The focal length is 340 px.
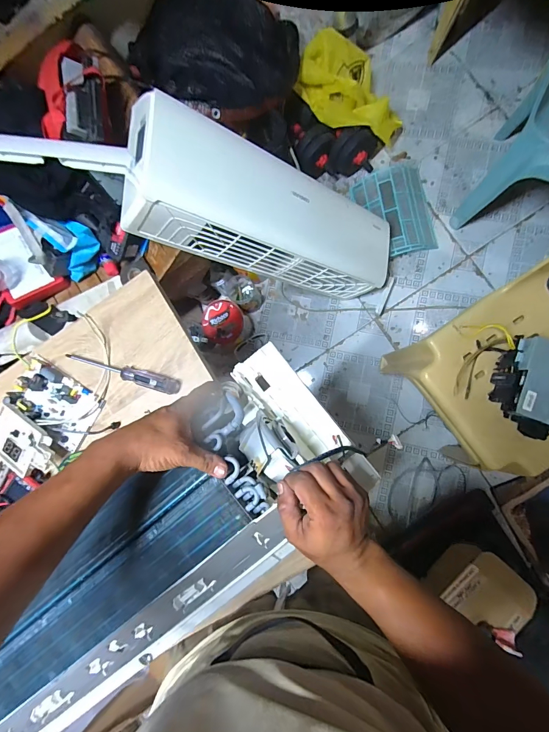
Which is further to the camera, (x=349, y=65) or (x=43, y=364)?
(x=349, y=65)

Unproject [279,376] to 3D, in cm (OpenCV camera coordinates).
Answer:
(1.0, 2.0, 58.9)

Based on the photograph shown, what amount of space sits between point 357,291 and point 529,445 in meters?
0.698

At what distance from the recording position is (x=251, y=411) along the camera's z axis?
21.79 inches

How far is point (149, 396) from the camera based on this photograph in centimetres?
62.3

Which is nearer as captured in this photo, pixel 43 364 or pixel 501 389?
pixel 43 364

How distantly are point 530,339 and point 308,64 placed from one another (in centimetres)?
110.4

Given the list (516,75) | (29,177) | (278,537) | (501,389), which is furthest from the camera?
(516,75)

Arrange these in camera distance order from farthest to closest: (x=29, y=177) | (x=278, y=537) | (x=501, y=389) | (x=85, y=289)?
(x=85, y=289) > (x=29, y=177) > (x=501, y=389) > (x=278, y=537)

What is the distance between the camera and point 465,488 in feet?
3.920

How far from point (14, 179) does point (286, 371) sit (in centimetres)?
91.2

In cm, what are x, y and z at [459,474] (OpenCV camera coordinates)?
(66.8, 39.3, 120.4)

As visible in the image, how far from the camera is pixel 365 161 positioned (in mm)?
1267

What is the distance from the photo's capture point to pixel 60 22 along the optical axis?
0.930 m

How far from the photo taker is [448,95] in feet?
4.260

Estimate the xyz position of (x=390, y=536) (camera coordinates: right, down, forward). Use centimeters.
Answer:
(42.2, 61.8, 120.7)

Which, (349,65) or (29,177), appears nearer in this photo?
(29,177)

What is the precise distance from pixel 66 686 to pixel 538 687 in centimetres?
54.5

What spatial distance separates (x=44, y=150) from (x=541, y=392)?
131.8 centimetres

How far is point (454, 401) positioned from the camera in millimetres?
812

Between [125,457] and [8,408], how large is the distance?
394 mm

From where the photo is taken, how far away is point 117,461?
37.7 centimetres

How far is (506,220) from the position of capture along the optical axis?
48.70 inches
